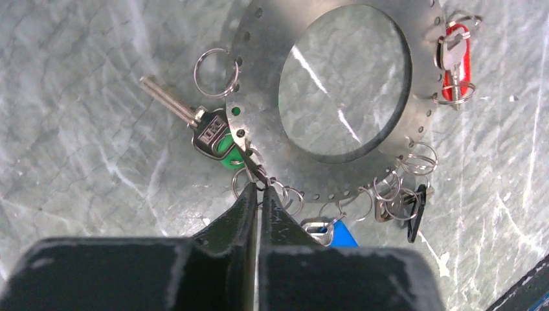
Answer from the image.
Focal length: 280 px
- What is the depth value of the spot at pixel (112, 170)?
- approx. 13.8cm
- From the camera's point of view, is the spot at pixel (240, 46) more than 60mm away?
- yes
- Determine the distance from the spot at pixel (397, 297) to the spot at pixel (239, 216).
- approx. 7.2cm
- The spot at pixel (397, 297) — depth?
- approx. 3.0cm
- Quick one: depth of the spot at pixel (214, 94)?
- approx. 14.1cm
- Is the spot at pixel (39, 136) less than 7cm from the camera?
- no
